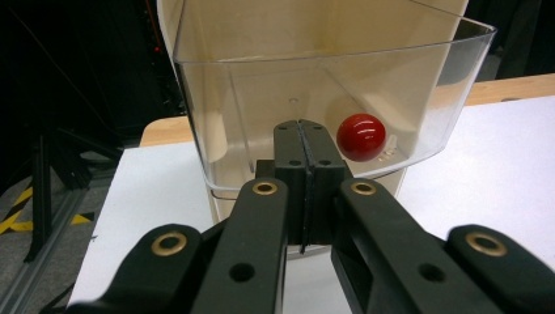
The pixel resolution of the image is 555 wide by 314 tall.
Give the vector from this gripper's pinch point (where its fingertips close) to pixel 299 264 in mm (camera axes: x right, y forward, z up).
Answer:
(6, 100, -78)

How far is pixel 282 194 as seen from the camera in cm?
7.4

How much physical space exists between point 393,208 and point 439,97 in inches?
2.97

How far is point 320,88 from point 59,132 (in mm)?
1342

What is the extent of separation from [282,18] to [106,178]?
1315 mm

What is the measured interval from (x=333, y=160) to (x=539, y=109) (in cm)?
44.9

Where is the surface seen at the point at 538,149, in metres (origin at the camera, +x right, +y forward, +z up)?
(0.287, 0.310, 0.008)

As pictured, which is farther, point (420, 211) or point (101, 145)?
point (101, 145)

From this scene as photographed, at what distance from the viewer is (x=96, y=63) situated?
1.22 metres

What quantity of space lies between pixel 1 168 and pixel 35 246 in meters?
0.33

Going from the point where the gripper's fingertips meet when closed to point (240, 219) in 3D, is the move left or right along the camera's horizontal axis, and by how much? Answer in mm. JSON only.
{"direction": "left", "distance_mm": 18}

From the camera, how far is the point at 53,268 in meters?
0.95

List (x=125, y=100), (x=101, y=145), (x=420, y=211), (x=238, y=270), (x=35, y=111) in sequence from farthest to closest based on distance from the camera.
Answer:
(x=125, y=100), (x=101, y=145), (x=35, y=111), (x=420, y=211), (x=238, y=270)

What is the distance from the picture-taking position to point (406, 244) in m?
0.06

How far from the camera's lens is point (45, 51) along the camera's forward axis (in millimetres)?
1029

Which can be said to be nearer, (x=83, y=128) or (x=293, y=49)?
(x=293, y=49)

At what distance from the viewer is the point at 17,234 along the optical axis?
1.06 metres

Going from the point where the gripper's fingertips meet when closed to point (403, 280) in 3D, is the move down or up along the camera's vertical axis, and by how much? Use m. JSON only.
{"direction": "down", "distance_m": 0.019}

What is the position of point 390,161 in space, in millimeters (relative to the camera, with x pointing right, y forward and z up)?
(57, 143, -2)

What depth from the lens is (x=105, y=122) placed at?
127.4cm

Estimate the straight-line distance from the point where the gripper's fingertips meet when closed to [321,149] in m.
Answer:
0.02

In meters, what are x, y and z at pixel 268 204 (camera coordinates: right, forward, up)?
(-0.002, 0.070, -0.012)

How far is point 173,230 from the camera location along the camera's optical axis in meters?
0.06

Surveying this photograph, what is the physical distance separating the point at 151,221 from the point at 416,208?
0.770 ft

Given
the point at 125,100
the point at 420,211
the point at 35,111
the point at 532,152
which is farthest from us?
the point at 125,100

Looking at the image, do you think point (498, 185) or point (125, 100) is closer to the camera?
point (498, 185)

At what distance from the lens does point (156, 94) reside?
1421 mm
